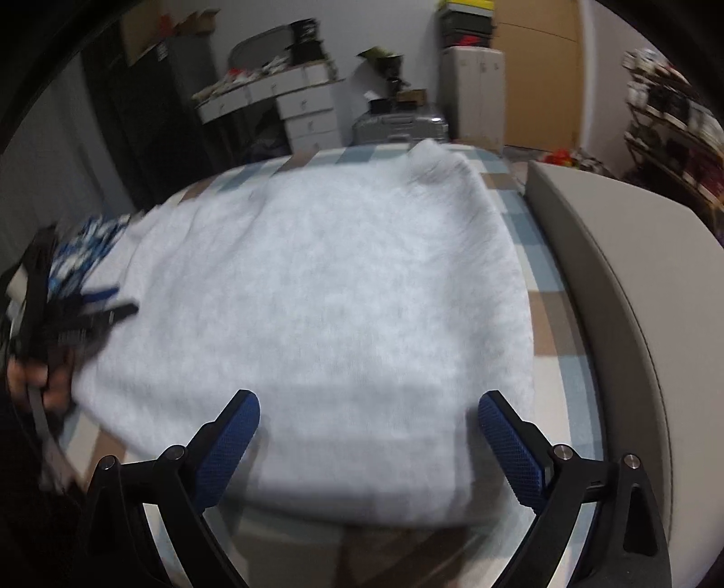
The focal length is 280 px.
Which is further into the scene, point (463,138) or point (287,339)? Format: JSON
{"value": "point (463,138)"}
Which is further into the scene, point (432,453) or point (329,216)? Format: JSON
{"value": "point (329,216)"}
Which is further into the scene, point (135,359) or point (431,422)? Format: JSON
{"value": "point (135,359)"}
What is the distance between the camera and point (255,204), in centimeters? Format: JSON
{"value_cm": 25.2}
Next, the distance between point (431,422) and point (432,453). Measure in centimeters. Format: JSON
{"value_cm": 1.5}
